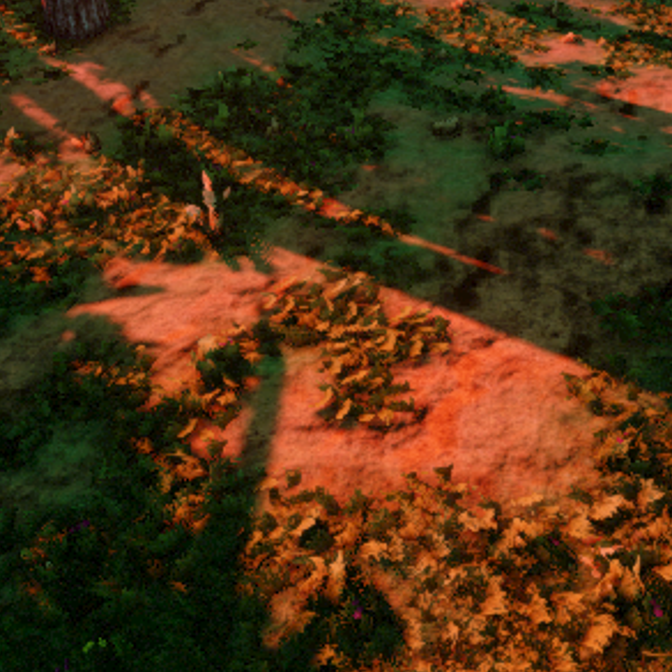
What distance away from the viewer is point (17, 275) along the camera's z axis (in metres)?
9.64

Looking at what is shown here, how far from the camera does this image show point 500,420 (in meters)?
6.70

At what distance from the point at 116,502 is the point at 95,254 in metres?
4.59

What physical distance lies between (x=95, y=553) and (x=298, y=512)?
5.44ft

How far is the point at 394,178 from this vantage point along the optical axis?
10.9m

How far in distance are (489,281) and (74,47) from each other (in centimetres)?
1024

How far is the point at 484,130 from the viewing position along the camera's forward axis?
1185cm

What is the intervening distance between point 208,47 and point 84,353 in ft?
28.1

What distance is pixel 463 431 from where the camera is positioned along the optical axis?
6.63m

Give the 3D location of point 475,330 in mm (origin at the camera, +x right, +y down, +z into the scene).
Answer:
(1445, -48, 7812)

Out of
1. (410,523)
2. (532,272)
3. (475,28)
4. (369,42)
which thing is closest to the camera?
(410,523)

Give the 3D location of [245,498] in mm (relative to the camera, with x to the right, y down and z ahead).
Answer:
(-771, 1365, 6085)

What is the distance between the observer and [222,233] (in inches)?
397

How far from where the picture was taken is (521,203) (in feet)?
32.6

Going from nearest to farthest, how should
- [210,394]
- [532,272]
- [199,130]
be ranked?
[210,394] < [532,272] < [199,130]

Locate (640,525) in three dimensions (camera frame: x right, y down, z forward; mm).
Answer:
(2283, 1438, 5590)

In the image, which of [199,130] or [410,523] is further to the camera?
[199,130]

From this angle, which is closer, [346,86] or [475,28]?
[346,86]

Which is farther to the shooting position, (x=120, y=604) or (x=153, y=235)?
(x=153, y=235)

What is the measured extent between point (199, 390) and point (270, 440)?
1.05 m

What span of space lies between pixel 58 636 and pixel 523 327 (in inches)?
206

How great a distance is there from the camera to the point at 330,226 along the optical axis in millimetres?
9950

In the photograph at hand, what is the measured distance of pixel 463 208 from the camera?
10.0 m
